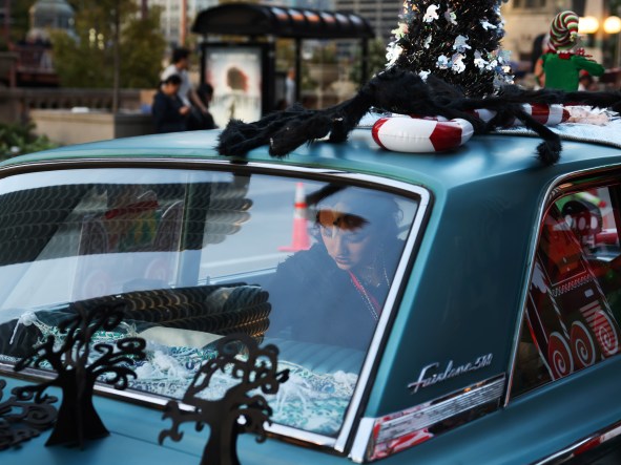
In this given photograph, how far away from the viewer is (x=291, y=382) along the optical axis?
2379 mm

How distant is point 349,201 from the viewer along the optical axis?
255 centimetres

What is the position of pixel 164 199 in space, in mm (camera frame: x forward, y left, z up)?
(3068, 417, 93)

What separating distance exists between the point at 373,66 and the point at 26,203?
24.6 m

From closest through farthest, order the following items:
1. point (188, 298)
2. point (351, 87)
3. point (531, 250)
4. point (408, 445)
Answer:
point (408, 445)
point (531, 250)
point (188, 298)
point (351, 87)

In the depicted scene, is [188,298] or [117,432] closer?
[117,432]

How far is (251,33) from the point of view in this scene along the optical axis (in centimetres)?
1925

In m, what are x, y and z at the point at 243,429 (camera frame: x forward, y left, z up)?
(1.98, 0.12, -0.36)

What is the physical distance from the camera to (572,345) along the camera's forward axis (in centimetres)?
291

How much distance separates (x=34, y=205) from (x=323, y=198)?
97 cm

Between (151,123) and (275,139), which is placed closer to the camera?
(275,139)

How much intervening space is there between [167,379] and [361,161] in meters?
0.69

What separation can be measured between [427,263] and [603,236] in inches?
66.6

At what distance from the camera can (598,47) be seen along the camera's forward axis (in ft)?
99.3

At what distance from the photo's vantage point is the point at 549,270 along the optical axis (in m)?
2.93

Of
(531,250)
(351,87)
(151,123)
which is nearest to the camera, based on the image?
(531,250)

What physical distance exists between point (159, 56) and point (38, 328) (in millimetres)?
24224

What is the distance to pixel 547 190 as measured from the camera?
2.65 m

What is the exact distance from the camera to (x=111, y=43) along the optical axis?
83.4 feet

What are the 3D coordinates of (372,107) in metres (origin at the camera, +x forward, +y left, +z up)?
(2.95, -0.17, 0.34)

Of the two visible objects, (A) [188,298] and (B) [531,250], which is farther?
(A) [188,298]

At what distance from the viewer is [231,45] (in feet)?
62.6

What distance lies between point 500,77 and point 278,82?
55.9ft
